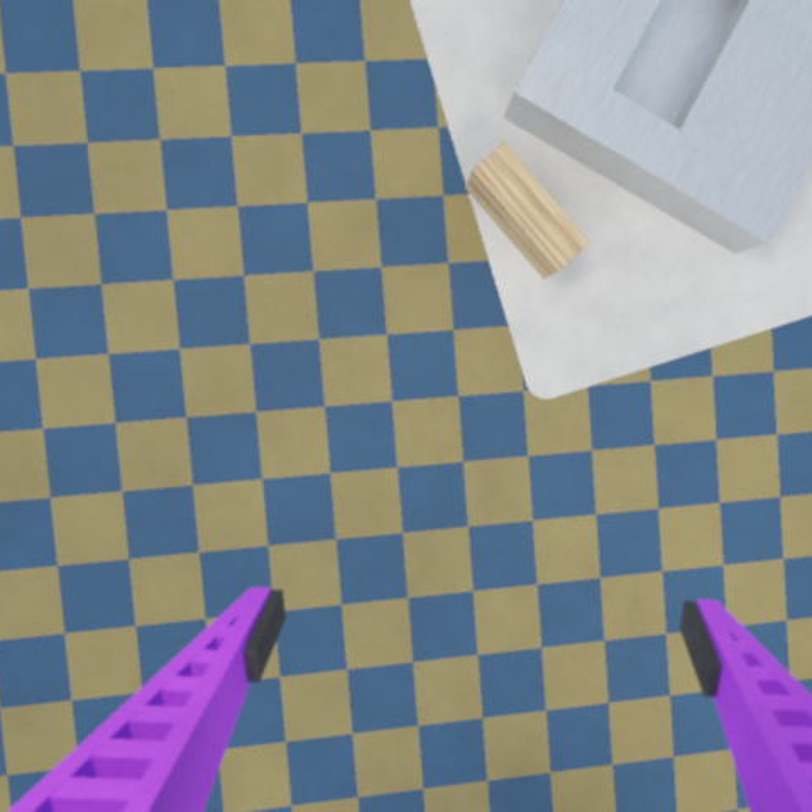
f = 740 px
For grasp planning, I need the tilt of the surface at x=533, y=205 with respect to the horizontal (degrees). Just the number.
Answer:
0
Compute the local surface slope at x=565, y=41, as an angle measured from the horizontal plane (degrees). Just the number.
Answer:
0
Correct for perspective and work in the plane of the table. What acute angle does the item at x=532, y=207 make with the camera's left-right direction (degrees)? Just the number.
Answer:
48
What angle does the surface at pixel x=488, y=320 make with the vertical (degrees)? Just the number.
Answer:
90
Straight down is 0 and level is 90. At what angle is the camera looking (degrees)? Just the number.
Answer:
3
